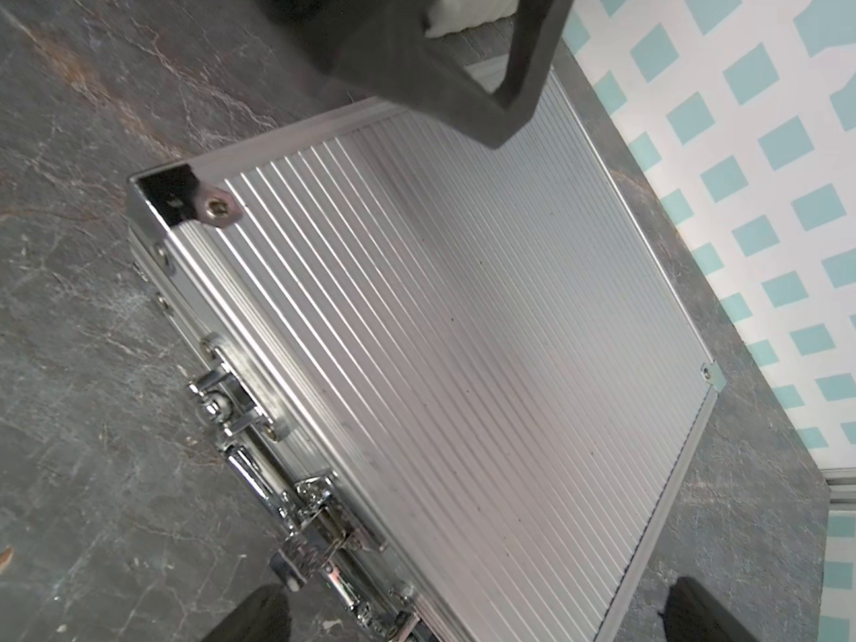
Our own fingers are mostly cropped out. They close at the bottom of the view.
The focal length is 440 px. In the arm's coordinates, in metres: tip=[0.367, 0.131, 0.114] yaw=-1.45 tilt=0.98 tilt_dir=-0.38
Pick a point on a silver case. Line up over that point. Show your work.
Silver case: at (430, 299)
Where the gripper would land: (341, 589)
Error right in the picture ≈ 0.008 m
Error up in the picture ≈ 0.092 m
Picture right, in the arm's axes = (cos(yaw), sin(yaw)) = (cos(-1.45), sin(-1.45)) = (0.121, -0.993)
Picture up, in the arm's axes = (-sin(yaw), cos(yaw)) = (0.993, 0.121)
Move = error right × picture right + error up × picture up = 0.008 × (0.121, -0.993) + 0.092 × (0.993, 0.121) = (0.092, 0.003) m
New position = tip + move = (0.367, 0.131) + (0.092, 0.003) = (0.459, 0.134) m
Distance to move = √(0.092² + 0.003²) = 0.092 m
Lined up already (within 0.02 m)? 0.092 ≥ 0.02, so no
